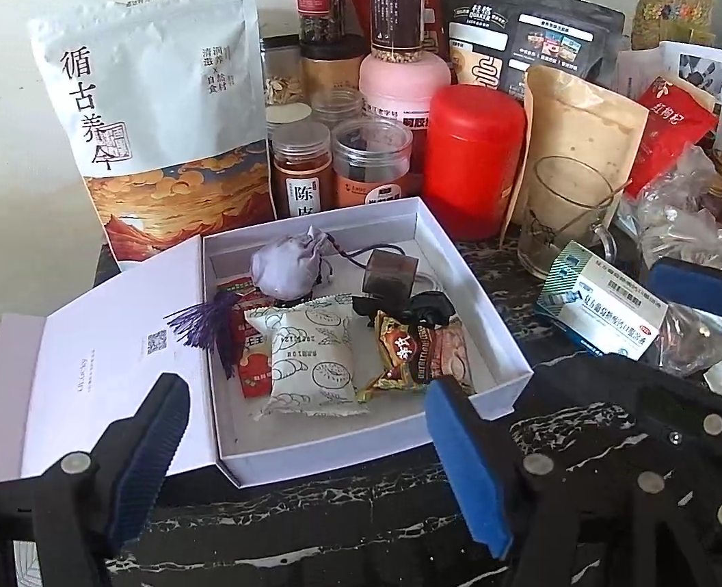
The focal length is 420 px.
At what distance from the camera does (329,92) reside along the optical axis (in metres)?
0.448

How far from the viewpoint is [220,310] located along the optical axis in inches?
12.71

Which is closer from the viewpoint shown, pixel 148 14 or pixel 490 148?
pixel 148 14

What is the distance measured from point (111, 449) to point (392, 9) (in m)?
0.438

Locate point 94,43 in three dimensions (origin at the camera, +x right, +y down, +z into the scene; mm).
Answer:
(-209, -200, 242)

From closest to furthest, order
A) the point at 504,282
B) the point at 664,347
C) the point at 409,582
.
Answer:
the point at 409,582 < the point at 664,347 < the point at 504,282

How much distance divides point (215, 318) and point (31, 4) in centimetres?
46.6

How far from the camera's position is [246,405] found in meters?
0.322

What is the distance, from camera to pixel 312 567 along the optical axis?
24.3 cm

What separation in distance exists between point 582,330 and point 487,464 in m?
0.334

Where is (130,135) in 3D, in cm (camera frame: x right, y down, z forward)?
(-19.2, -13.2, 29.7)

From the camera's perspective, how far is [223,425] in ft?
0.898

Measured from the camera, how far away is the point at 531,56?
0.374 m

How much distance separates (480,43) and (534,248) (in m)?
0.241

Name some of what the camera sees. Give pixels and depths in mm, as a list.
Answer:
- lilac cloth pouch [281, 271]: 351 mm
- white rectangular cardboard box [486, 329]: 342 mm

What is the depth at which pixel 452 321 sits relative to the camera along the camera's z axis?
358mm

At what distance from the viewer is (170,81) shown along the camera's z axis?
0.931 ft

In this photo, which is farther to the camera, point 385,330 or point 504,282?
point 504,282
